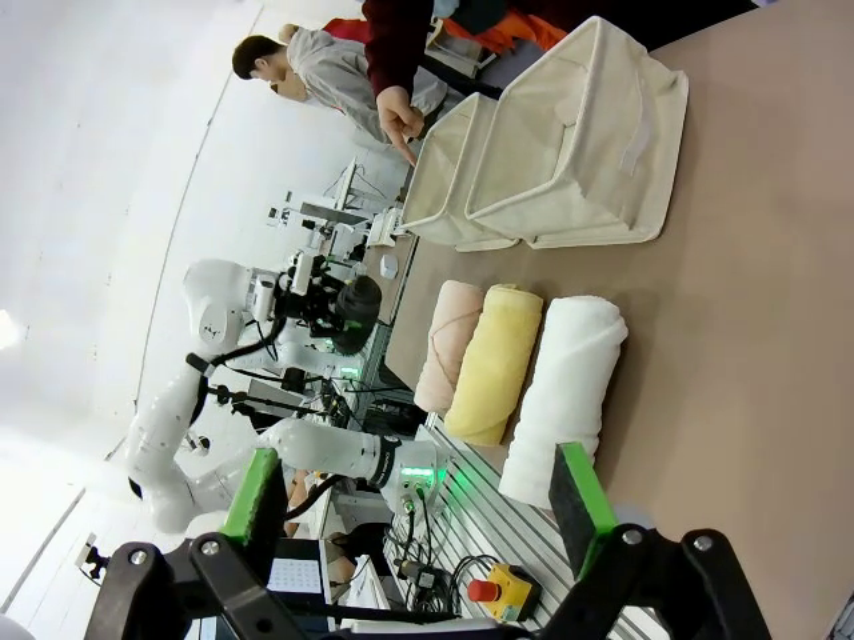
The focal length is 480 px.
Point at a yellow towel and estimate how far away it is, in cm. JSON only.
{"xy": [499, 350], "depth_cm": 61.5}
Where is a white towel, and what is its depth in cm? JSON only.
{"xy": [585, 330], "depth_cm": 44.2}
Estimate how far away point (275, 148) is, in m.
4.36
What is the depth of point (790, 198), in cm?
31.2
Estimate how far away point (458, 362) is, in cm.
77.8
